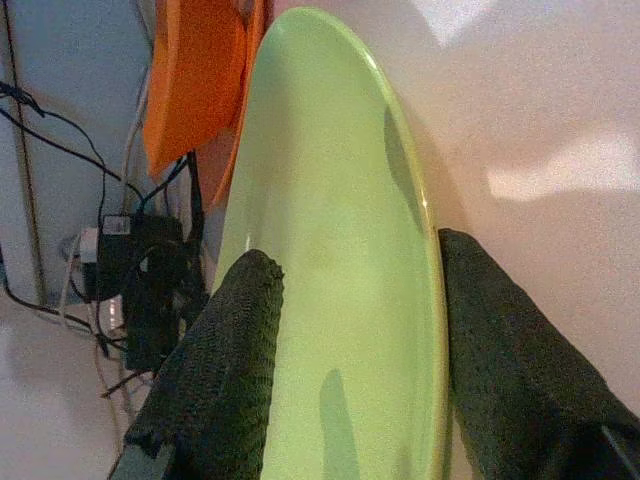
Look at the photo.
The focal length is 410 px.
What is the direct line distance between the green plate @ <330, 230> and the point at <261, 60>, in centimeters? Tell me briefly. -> The real-world distance between the green plate @ <330, 230> and the point at <261, 60> is approximately 9.3cm.
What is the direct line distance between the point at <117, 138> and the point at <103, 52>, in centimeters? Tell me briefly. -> The real-world distance between the point at <117, 138> and the point at <103, 52> is approximately 10.5cm.
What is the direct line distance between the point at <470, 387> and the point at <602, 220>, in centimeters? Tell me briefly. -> The real-world distance between the point at <470, 387> and the point at <602, 220> is approximately 4.0cm.
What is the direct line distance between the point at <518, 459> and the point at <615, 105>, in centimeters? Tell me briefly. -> The real-world distance between the point at <518, 459> and the point at <615, 105> is approximately 6.5cm.
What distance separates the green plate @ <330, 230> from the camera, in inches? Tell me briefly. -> In this image, the depth of the green plate @ <330, 230> is roughly 6.5in.
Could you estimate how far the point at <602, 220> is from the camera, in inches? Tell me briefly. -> Looking through the camera, the point at <602, 220> is about 2.9in away.
